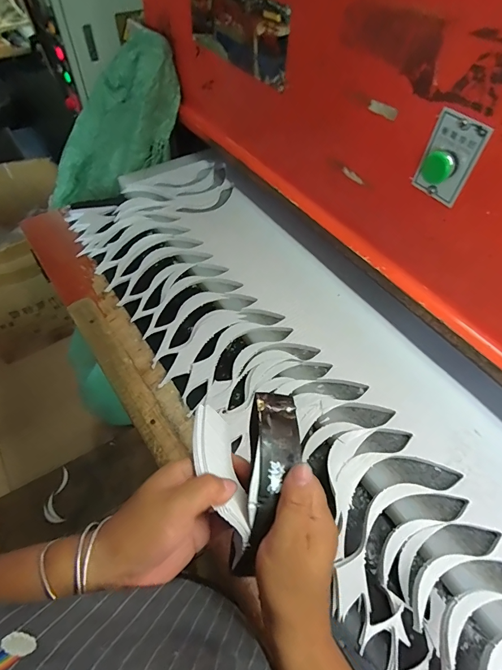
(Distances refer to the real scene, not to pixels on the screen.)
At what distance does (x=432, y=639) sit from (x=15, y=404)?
1764 millimetres

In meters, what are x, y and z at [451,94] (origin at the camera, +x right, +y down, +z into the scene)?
(0.210, -0.251, 0.388)

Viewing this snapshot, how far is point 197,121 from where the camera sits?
0.791 meters

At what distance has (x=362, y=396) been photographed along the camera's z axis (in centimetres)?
52.0

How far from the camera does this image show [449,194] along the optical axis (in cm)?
43.5

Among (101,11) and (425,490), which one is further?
(101,11)

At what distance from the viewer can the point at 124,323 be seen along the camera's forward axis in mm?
610

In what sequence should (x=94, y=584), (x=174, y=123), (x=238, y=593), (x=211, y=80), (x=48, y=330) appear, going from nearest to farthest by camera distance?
(x=94, y=584)
(x=238, y=593)
(x=211, y=80)
(x=174, y=123)
(x=48, y=330)

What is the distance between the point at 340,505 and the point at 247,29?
713 millimetres

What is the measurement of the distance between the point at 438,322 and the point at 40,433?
5.518 ft

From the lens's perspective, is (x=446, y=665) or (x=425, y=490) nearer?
(x=446, y=665)

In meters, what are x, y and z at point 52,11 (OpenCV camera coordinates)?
(-0.514, -0.838, 0.961)

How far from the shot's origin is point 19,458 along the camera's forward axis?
159.3 centimetres

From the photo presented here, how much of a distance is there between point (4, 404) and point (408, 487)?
1.755m

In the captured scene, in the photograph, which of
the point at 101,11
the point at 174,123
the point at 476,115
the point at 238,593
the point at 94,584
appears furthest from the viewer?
the point at 101,11

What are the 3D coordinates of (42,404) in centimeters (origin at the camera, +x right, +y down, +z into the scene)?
(-93.3, 31.3, 165.9)

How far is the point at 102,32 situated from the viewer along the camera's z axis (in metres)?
1.073

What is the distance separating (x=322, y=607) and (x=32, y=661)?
17.8cm

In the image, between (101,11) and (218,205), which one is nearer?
(218,205)

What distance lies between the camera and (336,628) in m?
0.387

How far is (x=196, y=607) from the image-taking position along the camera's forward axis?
288 millimetres

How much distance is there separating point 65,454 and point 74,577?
1.610 meters

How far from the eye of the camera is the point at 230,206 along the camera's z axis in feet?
2.491
